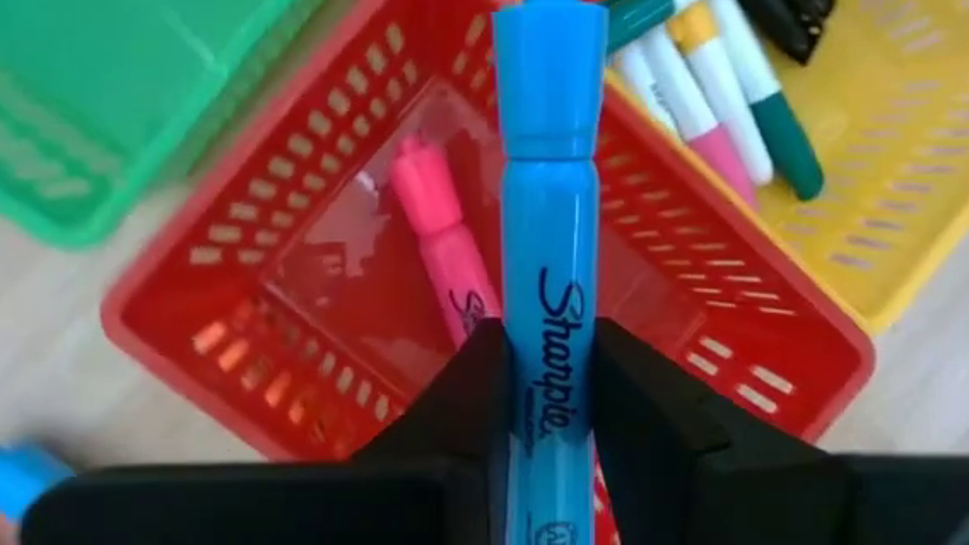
How far would the fingers have to move in a straight line to touch the blue marker at (549, 222)?
1) 0.8 inches
2) 1.4 inches
3) 0.5 inches
2
need to line the fingers up with the pink marker at (445, 246), which way, left or right?
1) right
2) left
2
How far ahead, along the approach direction, is the pink marker at (445, 246) from the gripper fingers?
1) 1.3 inches
2) 2.4 inches
2
